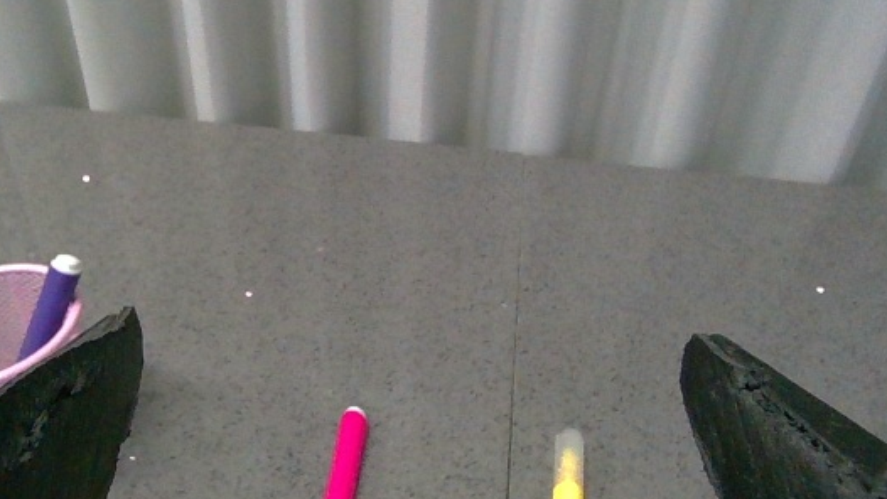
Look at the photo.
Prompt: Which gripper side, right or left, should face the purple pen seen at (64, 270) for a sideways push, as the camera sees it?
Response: left

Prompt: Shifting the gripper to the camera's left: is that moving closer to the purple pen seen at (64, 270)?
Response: yes

